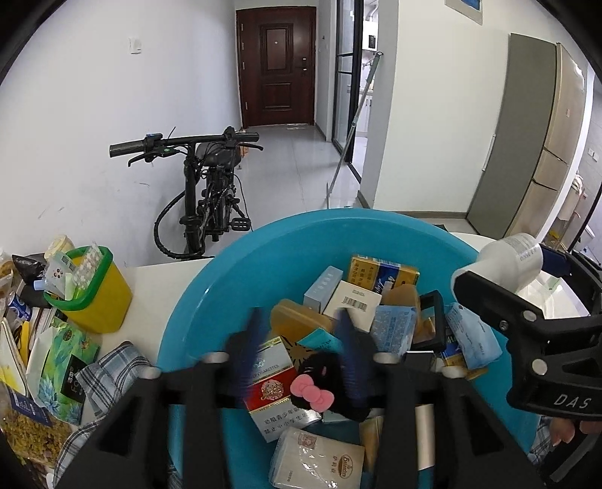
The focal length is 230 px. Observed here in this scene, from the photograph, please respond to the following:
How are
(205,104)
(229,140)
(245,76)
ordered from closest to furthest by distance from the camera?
(229,140)
(205,104)
(245,76)

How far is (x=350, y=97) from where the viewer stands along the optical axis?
1.842 metres

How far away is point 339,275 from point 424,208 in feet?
5.539

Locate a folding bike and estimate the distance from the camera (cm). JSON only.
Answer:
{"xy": [210, 188], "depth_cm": 101.9}

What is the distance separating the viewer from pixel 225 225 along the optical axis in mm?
1255

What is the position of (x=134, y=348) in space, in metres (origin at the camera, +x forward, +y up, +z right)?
(0.211, -0.115, -0.202)

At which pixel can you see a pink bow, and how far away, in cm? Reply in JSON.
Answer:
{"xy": [311, 393], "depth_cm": 14.9}

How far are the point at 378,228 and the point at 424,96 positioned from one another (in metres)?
1.322

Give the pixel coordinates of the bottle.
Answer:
(511, 259)

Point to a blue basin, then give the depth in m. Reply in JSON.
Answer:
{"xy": [226, 285], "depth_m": 0.202}

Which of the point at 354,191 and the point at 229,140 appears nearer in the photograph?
the point at 229,140

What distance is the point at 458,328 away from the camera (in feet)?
0.614

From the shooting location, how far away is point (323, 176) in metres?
2.115

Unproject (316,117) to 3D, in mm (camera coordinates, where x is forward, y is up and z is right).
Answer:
(3325, 2238, 255)

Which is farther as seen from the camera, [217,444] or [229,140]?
[229,140]

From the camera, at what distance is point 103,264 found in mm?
214

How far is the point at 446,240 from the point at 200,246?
0.755 metres

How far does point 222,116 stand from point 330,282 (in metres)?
2.624

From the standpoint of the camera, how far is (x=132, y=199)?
0.753 m

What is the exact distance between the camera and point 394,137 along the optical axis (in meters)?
1.195

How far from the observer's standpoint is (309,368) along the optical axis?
165 millimetres

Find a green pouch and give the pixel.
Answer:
[60, 360]

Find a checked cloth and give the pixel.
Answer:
[109,368]
